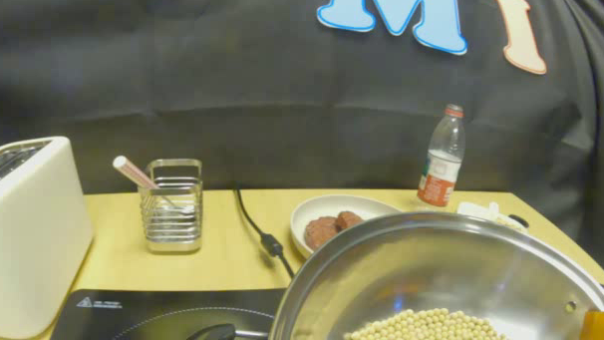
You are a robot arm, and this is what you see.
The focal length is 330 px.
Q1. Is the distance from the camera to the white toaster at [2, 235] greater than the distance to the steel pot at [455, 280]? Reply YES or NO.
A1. NO

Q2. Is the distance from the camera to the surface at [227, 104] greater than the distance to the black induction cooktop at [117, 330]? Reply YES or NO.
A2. YES

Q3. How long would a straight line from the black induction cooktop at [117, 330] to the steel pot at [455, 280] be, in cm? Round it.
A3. Around 30 cm.

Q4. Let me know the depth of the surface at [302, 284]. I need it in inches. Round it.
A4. The depth is 6 in.

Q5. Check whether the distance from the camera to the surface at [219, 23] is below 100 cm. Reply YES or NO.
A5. YES

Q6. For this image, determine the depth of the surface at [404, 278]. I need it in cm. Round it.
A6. Around 24 cm.

